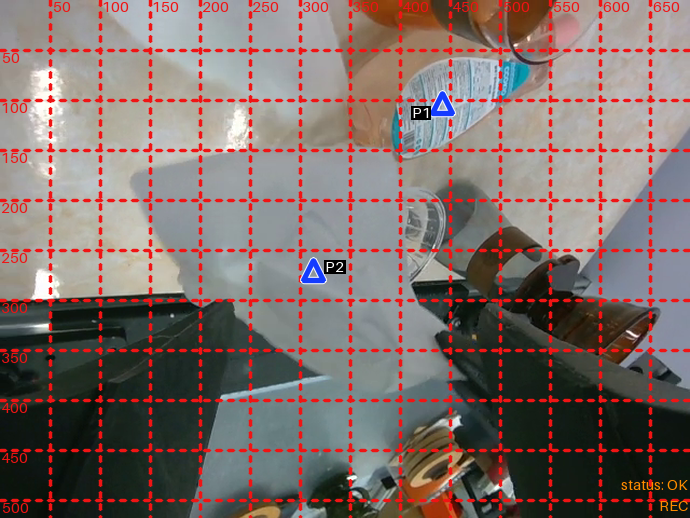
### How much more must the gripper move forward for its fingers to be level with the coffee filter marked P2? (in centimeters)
0.6 cm

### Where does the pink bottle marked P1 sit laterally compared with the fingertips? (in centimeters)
right 6.1 cm

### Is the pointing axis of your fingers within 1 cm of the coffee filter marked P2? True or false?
false

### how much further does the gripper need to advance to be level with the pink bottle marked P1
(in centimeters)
19.0 cm

